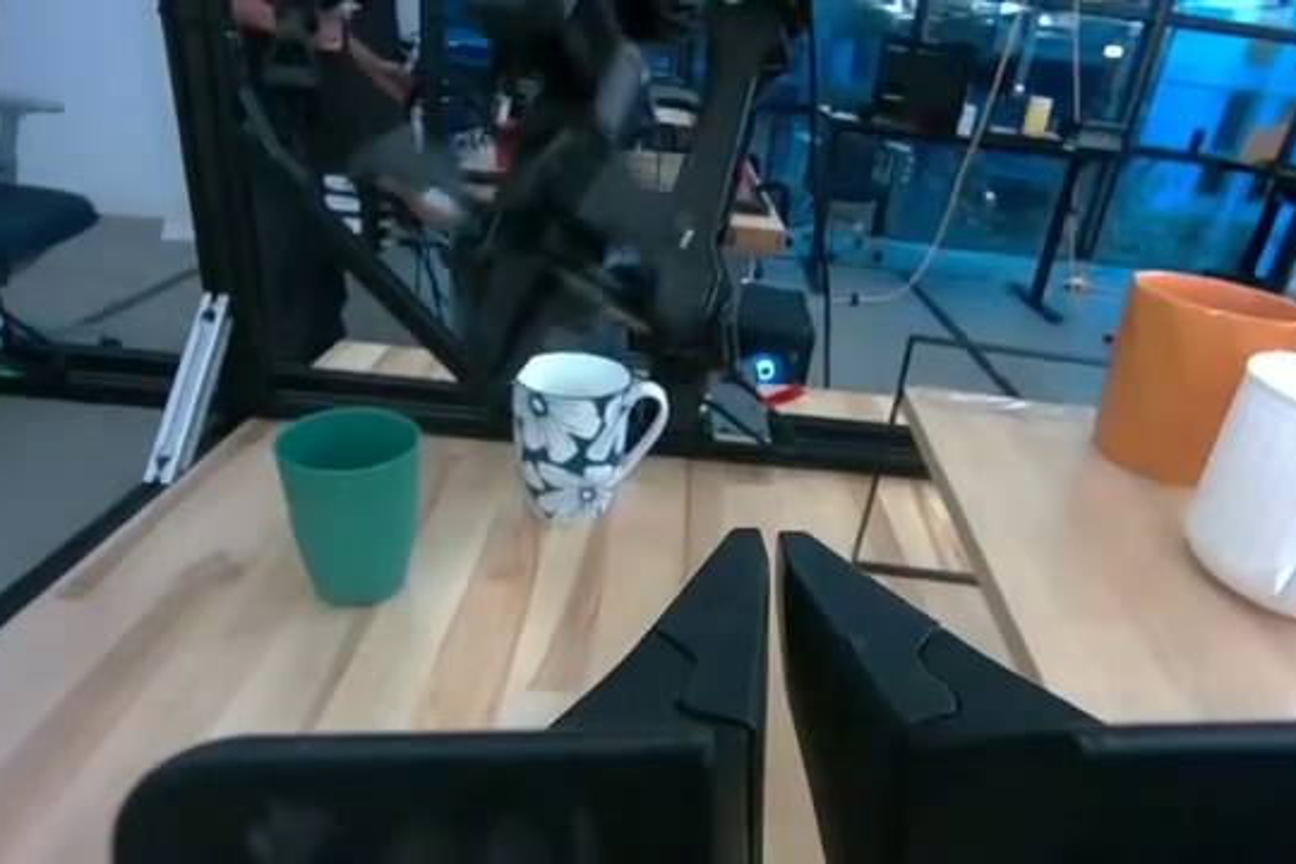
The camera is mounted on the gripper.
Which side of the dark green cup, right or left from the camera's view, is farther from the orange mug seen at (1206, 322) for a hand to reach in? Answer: left
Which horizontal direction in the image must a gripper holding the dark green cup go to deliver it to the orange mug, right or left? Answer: right
